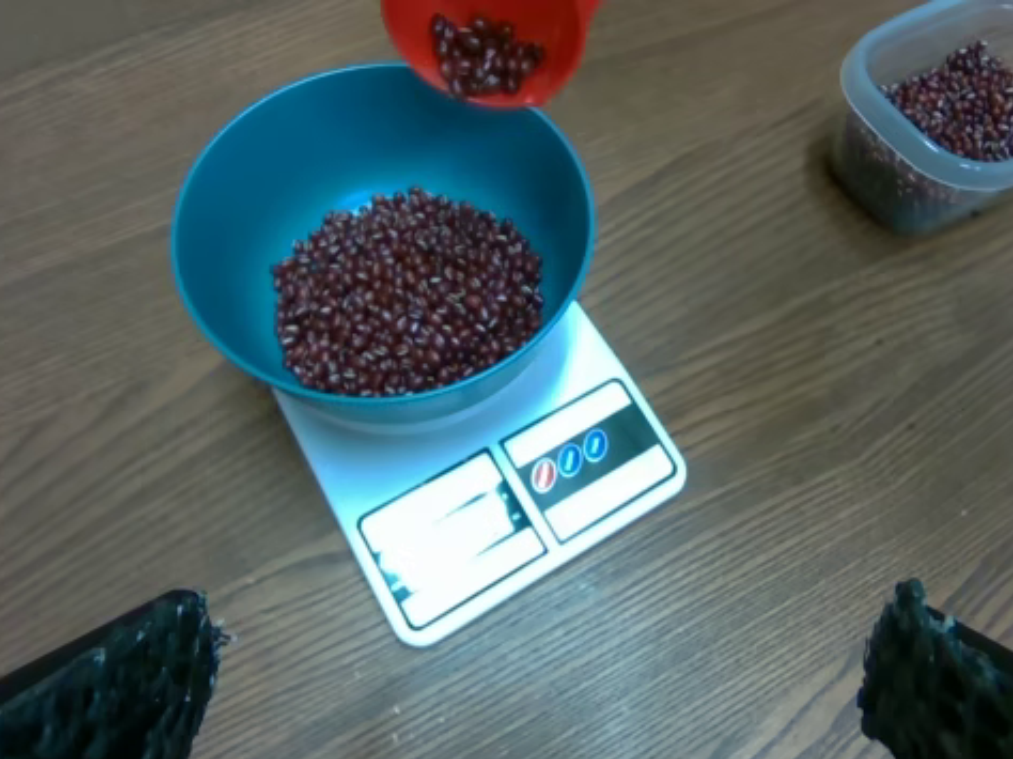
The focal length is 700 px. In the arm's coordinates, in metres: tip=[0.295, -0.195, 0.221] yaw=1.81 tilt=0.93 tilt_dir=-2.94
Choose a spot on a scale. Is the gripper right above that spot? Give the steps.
Scale: pixel (507, 503)
Where the gripper would land: (518, 703)
Offset right in the picture ~ -0.008 m
Offset up in the picture ~ 0.082 m
Picture right, in the arm's axes = (cos(yaw), sin(yaw)) = (cos(1.81), sin(1.81)) = (-0.237, 0.972)
Picture up, in the arm's axes = (-sin(yaw), cos(yaw)) = (-0.972, -0.237)
Move = offset right * picture right + offset up * picture up = -0.008 * (-0.237, 0.972) + 0.082 * (-0.972, -0.237) = (-0.078, -0.027) m
Target = tip + move = (0.295, -0.195) + (-0.078, -0.027) = (0.217, -0.222) m
Length of the move = sqrt((-0.078)**2 + (-0.027)**2) = 0.083 m
Lined up (within 0.02 m)? 0.083 >= 0.02, so no
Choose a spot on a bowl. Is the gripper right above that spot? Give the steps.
Bowl: pixel (219, 214)
Where the gripper would land: (518, 703)
Offset right in the picture ~ -0.135 m
Offset up in the picture ~ 0.182 m
Picture right, in the arm's axes = (cos(yaw), sin(yaw)) = (cos(1.81), sin(1.81)) = (-0.237, 0.972)
Picture up, in the arm's axes = (-sin(yaw), cos(yaw)) = (-0.972, -0.237)
Move = offset right * picture right + offset up * picture up = -0.135 * (-0.237, 0.972) + 0.182 * (-0.972, -0.237) = (-0.145, -0.174) m
Target = tip + move = (0.295, -0.195) + (-0.145, -0.174) = (0.150, -0.369) m
Length of the move = sqrt((-0.145)**2 + (-0.174)**2) = 0.226 m
Lined up (within 0.02 m)? 0.226 >= 0.02, so no
